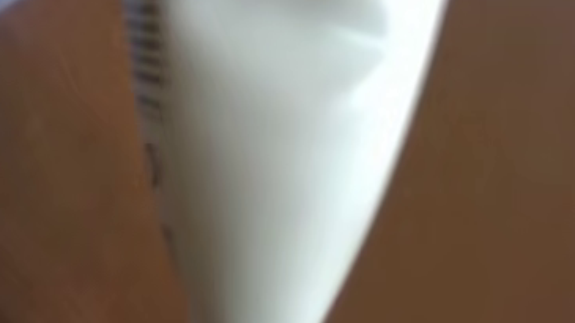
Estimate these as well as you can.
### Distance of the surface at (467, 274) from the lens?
Roughly 34.5cm.

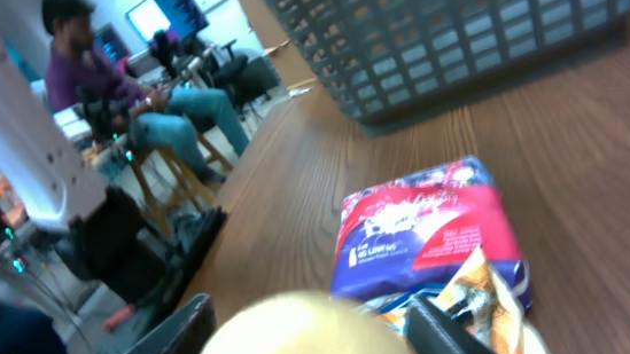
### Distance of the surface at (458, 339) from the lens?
Roughly 7.0cm.

